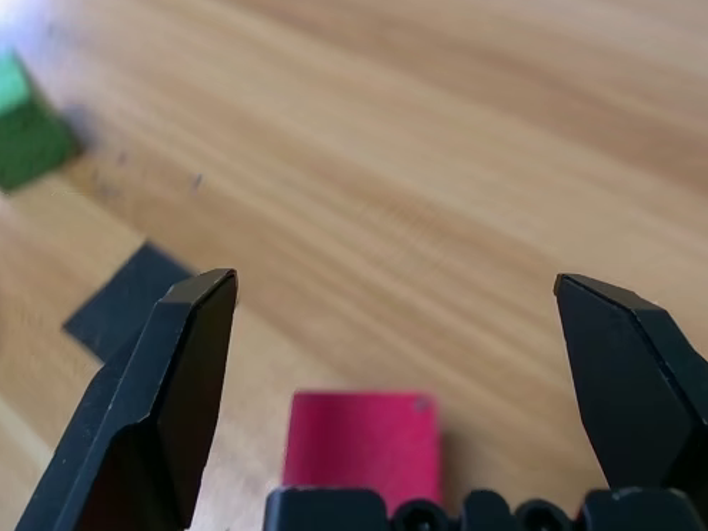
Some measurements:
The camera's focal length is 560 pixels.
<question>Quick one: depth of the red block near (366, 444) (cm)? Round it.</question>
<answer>About 14 cm.</answer>
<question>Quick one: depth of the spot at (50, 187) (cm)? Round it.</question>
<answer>About 26 cm.</answer>
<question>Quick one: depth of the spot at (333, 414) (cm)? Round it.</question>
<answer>About 15 cm.</answer>
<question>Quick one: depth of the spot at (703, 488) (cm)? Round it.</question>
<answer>About 8 cm.</answer>
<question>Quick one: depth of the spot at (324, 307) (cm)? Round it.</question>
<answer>About 21 cm.</answer>
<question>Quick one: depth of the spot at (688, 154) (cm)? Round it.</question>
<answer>About 23 cm.</answer>
